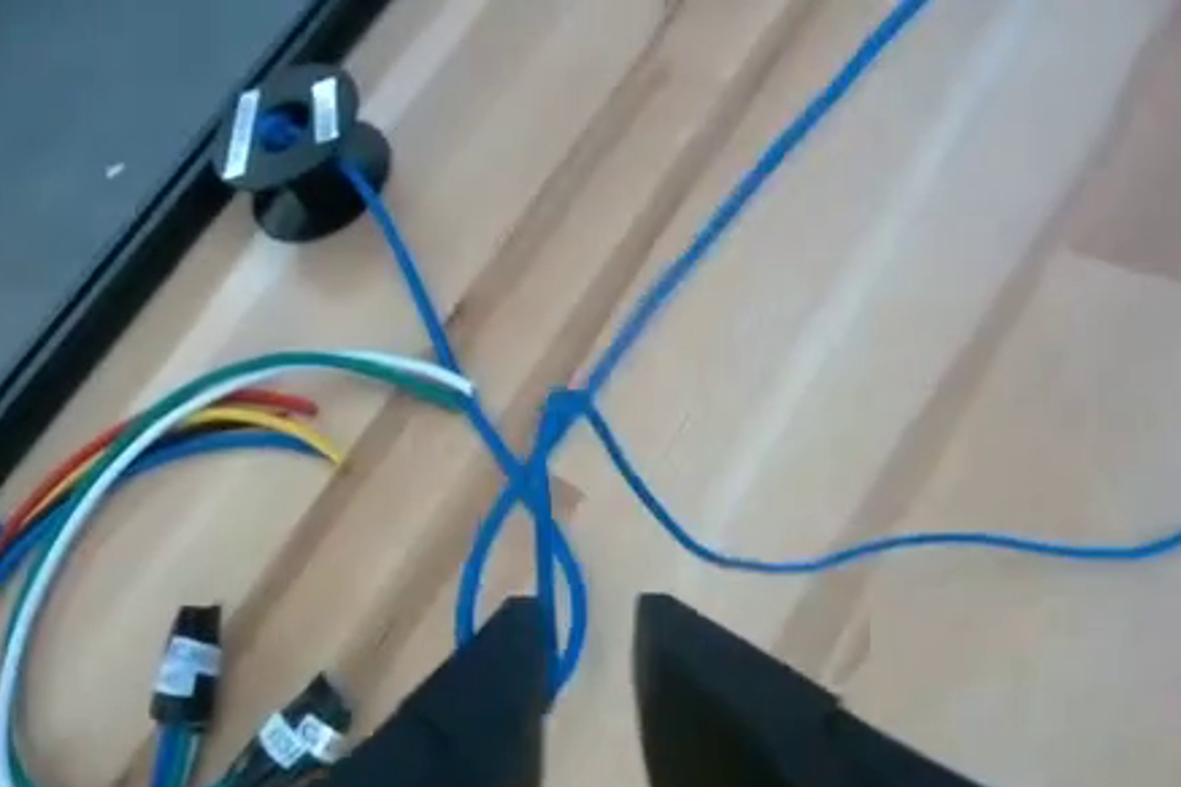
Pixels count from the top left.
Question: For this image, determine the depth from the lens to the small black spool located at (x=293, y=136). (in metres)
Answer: Looking through the camera, the small black spool located at (x=293, y=136) is about 0.357 m away.

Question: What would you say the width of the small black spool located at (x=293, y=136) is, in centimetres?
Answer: A grasp on the small black spool located at (x=293, y=136) requires a jaw opening of about 5.7 cm.

